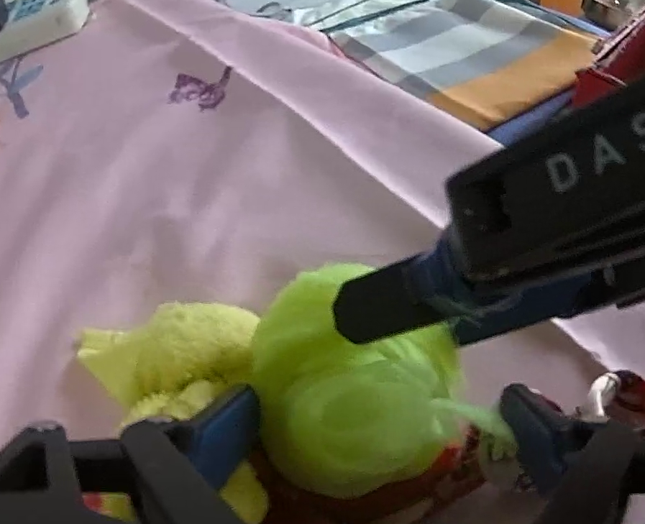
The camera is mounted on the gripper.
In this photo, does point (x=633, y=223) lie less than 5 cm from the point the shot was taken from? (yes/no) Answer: No
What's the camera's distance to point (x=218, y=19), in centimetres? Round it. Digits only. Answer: 40
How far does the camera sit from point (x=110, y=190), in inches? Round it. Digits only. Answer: 11
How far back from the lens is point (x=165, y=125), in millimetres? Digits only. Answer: 308
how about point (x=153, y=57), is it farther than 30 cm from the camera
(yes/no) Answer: Yes
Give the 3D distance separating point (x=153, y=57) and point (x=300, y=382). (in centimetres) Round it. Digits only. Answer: 32
